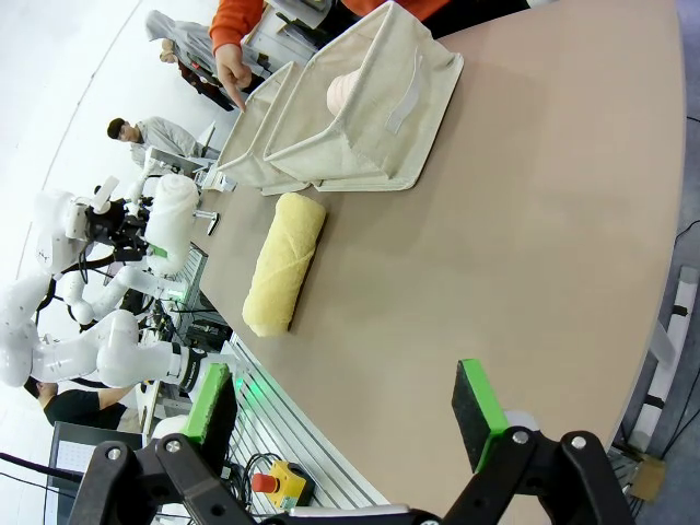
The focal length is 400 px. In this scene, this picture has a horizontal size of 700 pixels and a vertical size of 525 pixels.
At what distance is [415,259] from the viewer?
435 mm

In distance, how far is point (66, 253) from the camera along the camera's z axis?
0.676 meters

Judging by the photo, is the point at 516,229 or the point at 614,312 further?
the point at 516,229

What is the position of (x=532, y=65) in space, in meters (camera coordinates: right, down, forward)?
(0.206, -0.233, 0.378)

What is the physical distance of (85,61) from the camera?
3199 mm

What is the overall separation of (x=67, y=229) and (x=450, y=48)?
746mm

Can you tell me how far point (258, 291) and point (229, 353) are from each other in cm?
66.6

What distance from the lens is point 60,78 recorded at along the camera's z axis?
3093 mm

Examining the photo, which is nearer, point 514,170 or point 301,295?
point 514,170

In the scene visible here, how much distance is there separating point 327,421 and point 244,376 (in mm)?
641

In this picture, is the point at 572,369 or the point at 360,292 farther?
the point at 360,292

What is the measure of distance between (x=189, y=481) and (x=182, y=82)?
15.147ft

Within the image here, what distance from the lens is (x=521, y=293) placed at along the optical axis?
314 millimetres

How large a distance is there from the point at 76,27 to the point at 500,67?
4.802 metres

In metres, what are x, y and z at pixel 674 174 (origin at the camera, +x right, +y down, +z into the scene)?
(0.246, -0.073, 0.224)

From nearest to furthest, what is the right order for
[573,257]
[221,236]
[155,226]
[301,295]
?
[573,257], [301,295], [155,226], [221,236]

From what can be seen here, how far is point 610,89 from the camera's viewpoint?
0.287m

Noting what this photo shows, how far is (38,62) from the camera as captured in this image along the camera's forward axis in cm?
289.5

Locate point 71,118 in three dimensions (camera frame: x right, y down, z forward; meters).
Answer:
(-2.969, -1.608, 3.258)

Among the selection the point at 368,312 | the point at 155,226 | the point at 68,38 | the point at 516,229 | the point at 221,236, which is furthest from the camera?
the point at 68,38

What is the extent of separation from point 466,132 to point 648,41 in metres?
0.239

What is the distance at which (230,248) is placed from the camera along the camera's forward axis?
102.0cm

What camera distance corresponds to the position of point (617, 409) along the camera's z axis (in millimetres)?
216
